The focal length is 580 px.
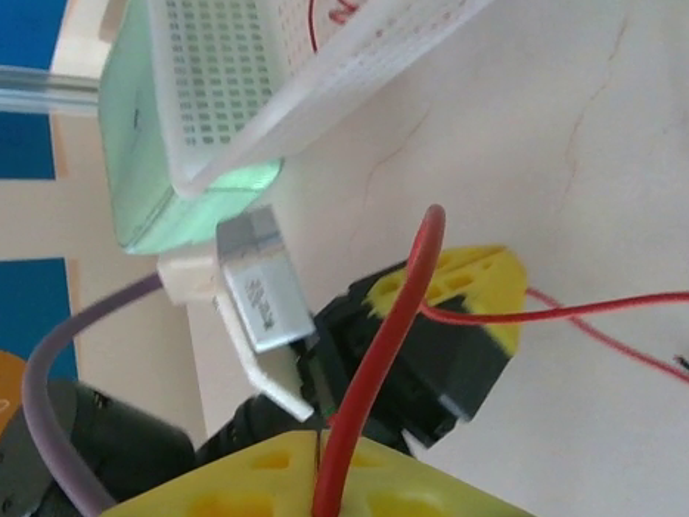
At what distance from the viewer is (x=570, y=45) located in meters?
0.285

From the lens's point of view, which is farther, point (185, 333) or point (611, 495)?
point (185, 333)

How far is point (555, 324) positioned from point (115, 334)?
599 mm

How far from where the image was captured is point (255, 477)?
75mm

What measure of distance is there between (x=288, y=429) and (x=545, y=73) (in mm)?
214

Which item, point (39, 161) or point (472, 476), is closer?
point (472, 476)

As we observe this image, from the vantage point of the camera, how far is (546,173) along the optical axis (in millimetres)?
301

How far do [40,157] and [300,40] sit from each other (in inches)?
18.39

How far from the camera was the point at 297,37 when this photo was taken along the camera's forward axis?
471 millimetres

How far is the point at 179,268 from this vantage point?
228 mm

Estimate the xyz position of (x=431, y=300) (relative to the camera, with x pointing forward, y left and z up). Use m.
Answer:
(0.237, -0.035, -0.017)

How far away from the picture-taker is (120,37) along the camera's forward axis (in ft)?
1.969

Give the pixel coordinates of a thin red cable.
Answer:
(639, 302)

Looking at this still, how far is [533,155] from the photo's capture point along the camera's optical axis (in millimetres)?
306

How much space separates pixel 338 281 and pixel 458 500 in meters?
0.387

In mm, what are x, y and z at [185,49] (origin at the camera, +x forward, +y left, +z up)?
(468, 131, 172)

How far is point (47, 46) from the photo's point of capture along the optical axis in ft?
2.297

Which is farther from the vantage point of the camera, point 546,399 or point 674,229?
point 546,399
